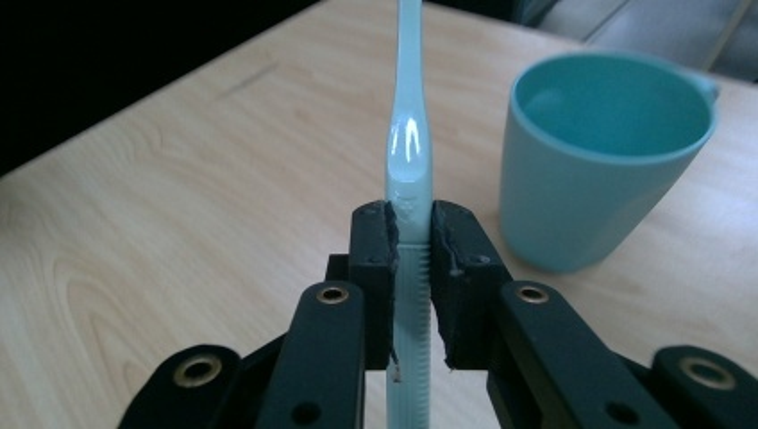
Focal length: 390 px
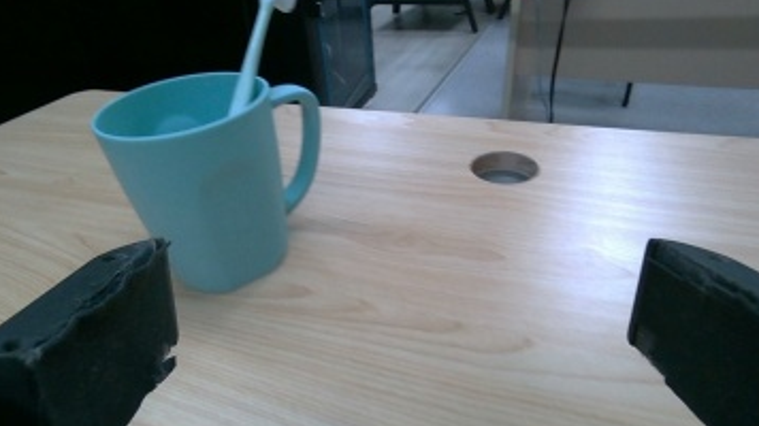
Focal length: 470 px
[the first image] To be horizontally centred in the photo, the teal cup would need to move left.
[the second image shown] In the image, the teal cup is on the left.
